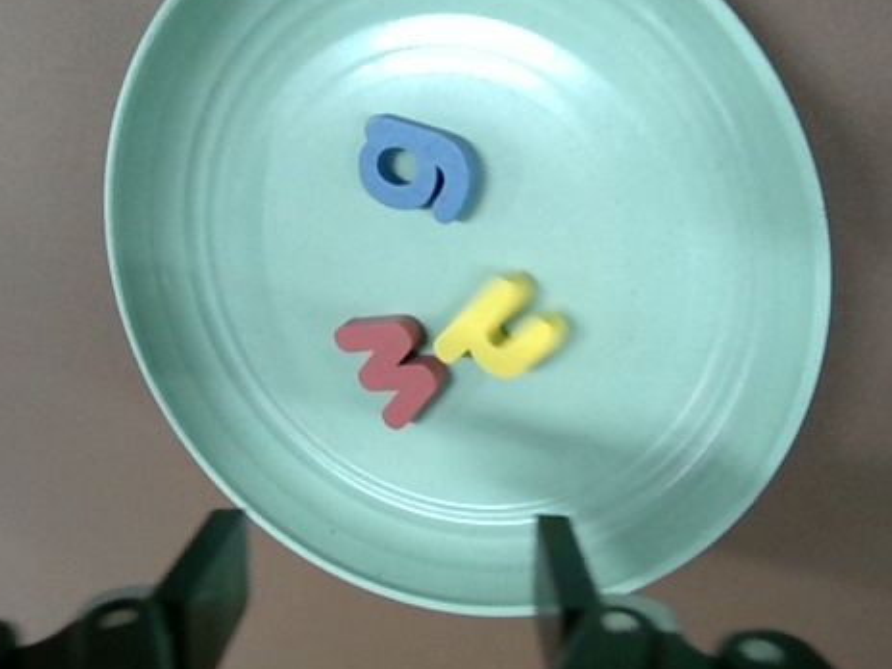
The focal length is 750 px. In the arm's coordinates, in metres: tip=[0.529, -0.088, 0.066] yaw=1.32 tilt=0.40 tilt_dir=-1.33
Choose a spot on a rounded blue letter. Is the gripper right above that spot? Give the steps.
Rounded blue letter: at (418, 168)
Going straight down, the gripper lands at: (479, 438)
Gap right in the picture ~ -0.015 m
Gap up in the picture ~ 0.081 m
Picture right, in the arm's axes = (cos(yaw), sin(yaw)) = (cos(1.32), sin(1.32)) = (0.248, 0.969)
Picture up, in the arm's axes = (-sin(yaw), cos(yaw)) = (-0.969, 0.248)
Move = gap right * picture right + gap up * picture up = -0.015 * (0.248, 0.969) + 0.081 * (-0.969, 0.248) = (-0.082, 0.006) m
Target = tip + move = (0.529, -0.088) + (-0.082, 0.006) = (0.447, -0.082) m
Length of the move = sqrt((-0.082)**2 + 0.006**2) = 0.082 m
Lined up (within 0.02 m)? 0.082 >= 0.02, so no
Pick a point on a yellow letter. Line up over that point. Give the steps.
Yellow letter: at (498, 329)
Going straight down, the gripper lands at: (479, 438)
Gap right in the picture ~ 0.007 m
Gap up in the picture ~ 0.036 m
Picture right, in the arm's axes = (cos(yaw), sin(yaw)) = (cos(1.32), sin(1.32)) = (0.248, 0.969)
Picture up, in the arm's axes = (-sin(yaw), cos(yaw)) = (-0.969, 0.248)
Move = gap right * picture right + gap up * picture up = 0.007 * (0.248, 0.969) + 0.036 * (-0.969, 0.248) = (-0.033, 0.016) m
Target = tip + move = (0.529, -0.088) + (-0.033, 0.016) = (0.496, -0.072) m
Length of the move = sqrt((-0.033)**2 + 0.016**2) = 0.037 m
Lined up already (within 0.02 m)? 0.037 >= 0.02, so no
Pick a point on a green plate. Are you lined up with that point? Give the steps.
Green plate: at (220, 70)
Going straight down, the gripper lands at: (479, 438)
Gap right in the picture ~ -0.075 m
Gap up in the picture ~ 0.108 m
Picture right, in the arm's axes = (cos(yaw), sin(yaw)) = (cos(1.32), sin(1.32)) = (0.248, 0.969)
Picture up, in the arm's axes = (-sin(yaw), cos(yaw)) = (-0.969, 0.248)
Move = gap right * picture right + gap up * picture up = -0.075 * (0.248, 0.969) + 0.108 * (-0.969, 0.248) = (-0.123, -0.046) m
Target = tip + move = (0.529, -0.088) + (-0.123, -0.046) = (0.406, -0.134) m
Length of the move = sqrt((-0.123)**2 + (-0.046)**2) = 0.131 m
Lined up (within 0.02 m)? 0.131 >= 0.02, so no
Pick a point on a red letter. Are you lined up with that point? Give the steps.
Red letter: at (393, 362)
Going straight down, the gripper lands at: (479, 438)
Gap right in the picture ~ -0.025 m
Gap up in the picture ~ 0.024 m
Picture right, in the arm's axes = (cos(yaw), sin(yaw)) = (cos(1.32), sin(1.32)) = (0.248, 0.969)
Picture up, in the arm's axes = (-sin(yaw), cos(yaw)) = (-0.969, 0.248)
Move = gap right * picture right + gap up * picture up = -0.025 * (0.248, 0.969) + 0.024 * (-0.969, 0.248) = (-0.029, -0.018) m
Target = tip + move = (0.529, -0.088) + (-0.029, -0.018) = (0.500, -0.106) m
Length of the move = sqrt((-0.029)**2 + (-0.018)**2) = 0.034 m
Lined up (within 0.02 m)? 0.034 >= 0.02, so no
